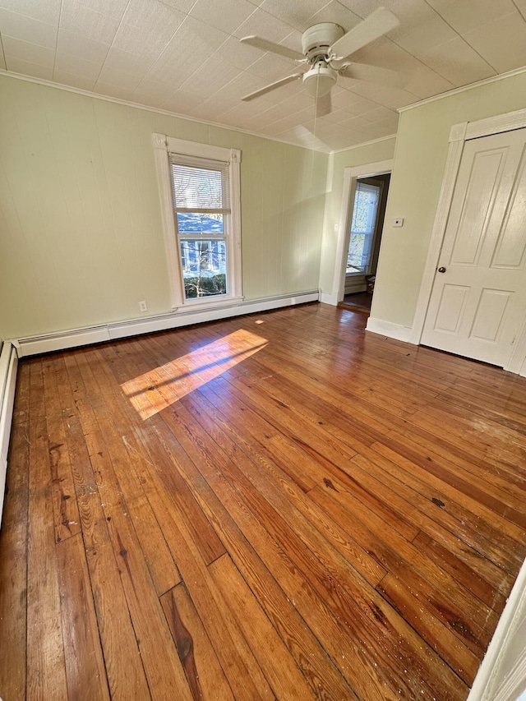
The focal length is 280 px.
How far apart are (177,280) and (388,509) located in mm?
3447

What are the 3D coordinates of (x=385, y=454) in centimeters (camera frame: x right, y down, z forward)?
(78, 66, 178)

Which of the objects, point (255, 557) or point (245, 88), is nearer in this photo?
point (255, 557)

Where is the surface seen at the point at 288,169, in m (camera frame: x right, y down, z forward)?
(0.39, -2.83, 4.38)

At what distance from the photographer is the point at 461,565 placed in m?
1.18

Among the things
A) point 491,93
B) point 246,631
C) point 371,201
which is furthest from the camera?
point 371,201

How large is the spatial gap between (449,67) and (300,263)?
2990 millimetres

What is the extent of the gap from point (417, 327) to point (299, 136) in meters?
3.13

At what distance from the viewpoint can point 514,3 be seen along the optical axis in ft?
5.52

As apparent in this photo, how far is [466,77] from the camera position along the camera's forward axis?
8.26ft

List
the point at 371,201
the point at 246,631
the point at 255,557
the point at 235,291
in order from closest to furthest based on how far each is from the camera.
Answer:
the point at 246,631, the point at 255,557, the point at 235,291, the point at 371,201

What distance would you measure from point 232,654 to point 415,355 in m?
3.15

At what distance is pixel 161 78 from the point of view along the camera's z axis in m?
2.54

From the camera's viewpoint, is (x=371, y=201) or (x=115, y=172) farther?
(x=371, y=201)

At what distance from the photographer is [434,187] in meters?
3.10

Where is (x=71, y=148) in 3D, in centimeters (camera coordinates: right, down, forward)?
(-192, -202, 280)

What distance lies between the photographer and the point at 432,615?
102 centimetres

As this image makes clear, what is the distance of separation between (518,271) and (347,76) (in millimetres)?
2395

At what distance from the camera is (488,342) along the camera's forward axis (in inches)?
118

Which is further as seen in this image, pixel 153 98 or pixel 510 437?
pixel 153 98

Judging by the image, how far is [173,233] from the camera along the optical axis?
3.58 m

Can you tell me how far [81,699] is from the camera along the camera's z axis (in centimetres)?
82

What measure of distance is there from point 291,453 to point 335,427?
0.43 m
